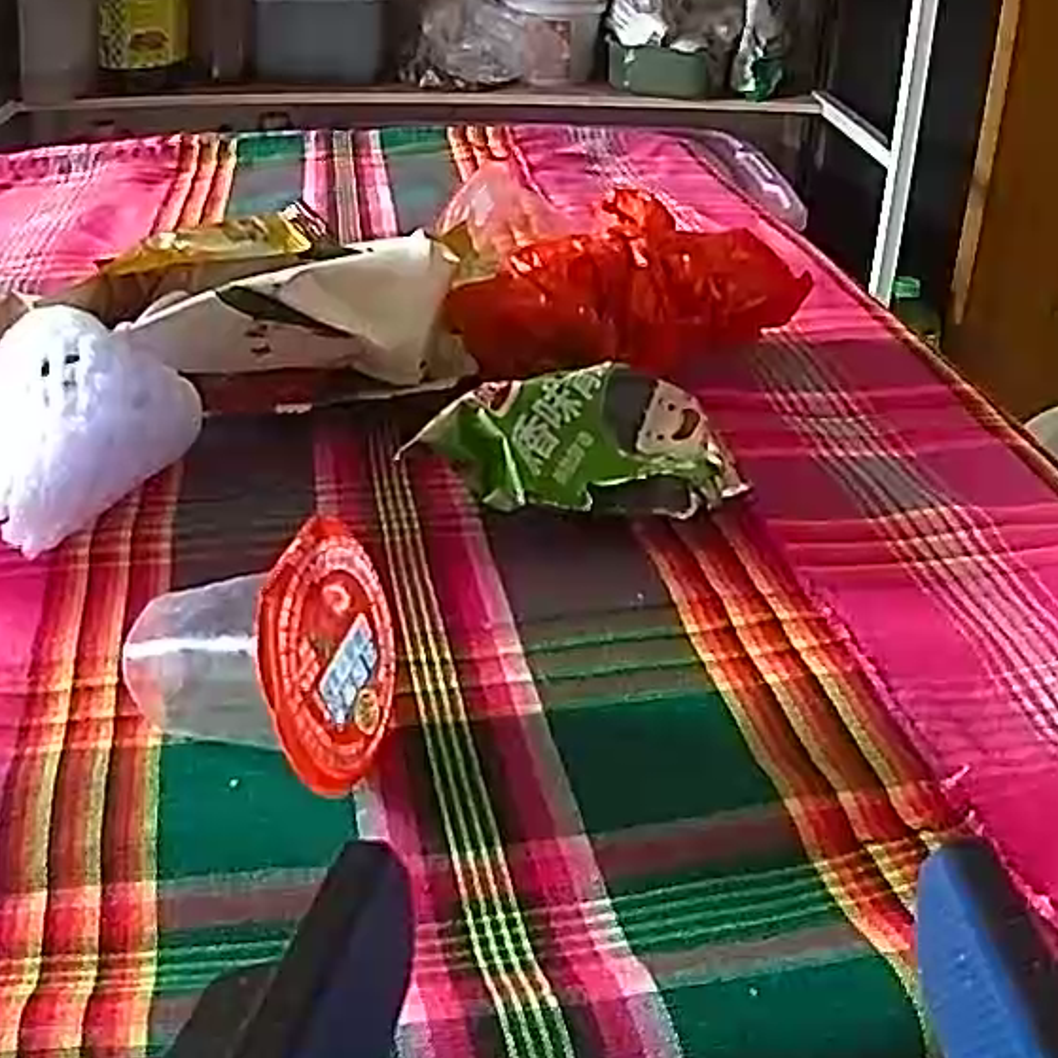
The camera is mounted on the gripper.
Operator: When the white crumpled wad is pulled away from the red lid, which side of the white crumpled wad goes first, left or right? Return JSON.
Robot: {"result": "left"}
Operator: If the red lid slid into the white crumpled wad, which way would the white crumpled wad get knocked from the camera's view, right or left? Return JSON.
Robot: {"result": "left"}
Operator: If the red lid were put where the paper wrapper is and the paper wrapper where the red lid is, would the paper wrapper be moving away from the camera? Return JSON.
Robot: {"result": "no"}
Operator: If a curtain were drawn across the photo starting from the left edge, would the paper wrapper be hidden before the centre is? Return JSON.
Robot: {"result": "yes"}
